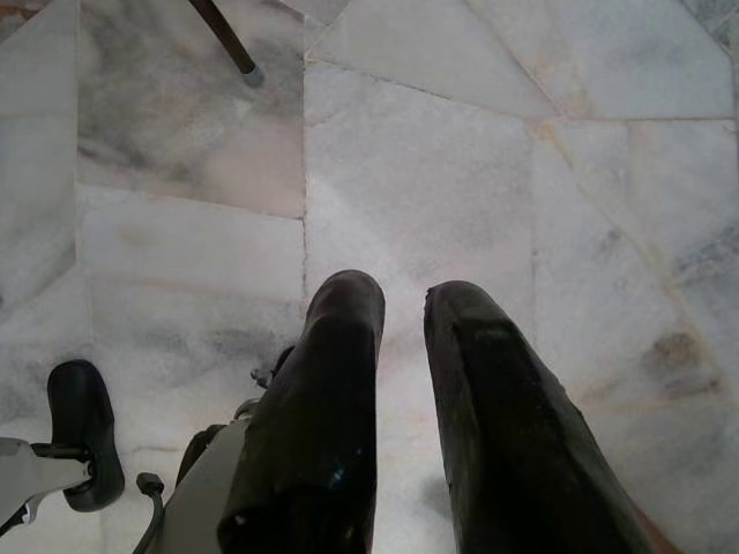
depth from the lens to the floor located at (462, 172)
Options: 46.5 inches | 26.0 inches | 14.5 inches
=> 26.0 inches
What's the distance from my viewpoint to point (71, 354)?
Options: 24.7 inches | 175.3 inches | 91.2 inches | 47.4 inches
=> 24.7 inches
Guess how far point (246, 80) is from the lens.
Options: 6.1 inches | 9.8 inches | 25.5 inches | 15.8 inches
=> 25.5 inches
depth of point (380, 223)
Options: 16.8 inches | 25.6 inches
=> 25.6 inches
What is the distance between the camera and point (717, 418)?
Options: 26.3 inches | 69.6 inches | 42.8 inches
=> 26.3 inches
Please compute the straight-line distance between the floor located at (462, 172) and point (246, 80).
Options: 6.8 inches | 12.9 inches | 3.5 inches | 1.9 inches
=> 12.9 inches
